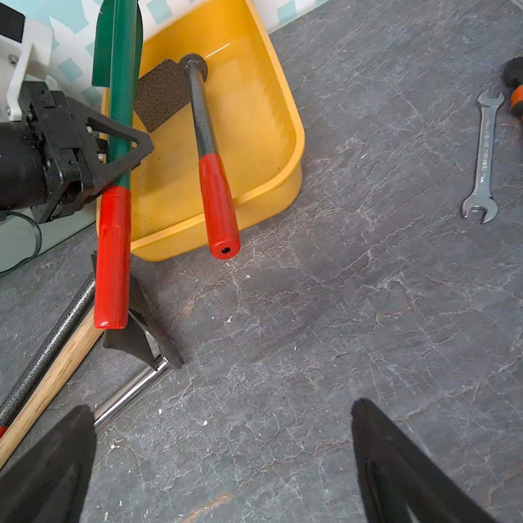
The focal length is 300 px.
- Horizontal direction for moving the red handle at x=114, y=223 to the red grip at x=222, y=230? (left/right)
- right
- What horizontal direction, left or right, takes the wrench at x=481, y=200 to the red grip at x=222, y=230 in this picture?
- left
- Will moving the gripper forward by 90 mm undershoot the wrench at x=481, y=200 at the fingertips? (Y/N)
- Y
